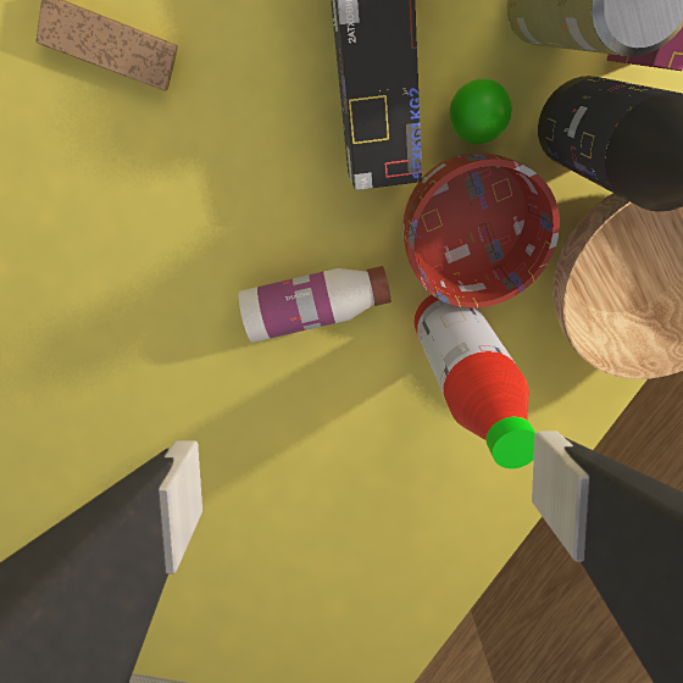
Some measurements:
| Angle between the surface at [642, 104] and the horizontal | 90 degrees |
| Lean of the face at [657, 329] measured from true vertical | 39 degrees |
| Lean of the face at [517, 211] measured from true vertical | 90 degrees |
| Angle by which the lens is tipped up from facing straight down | 29 degrees |
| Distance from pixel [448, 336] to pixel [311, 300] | 0.106 m |
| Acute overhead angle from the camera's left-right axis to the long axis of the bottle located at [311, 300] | 12 degrees |
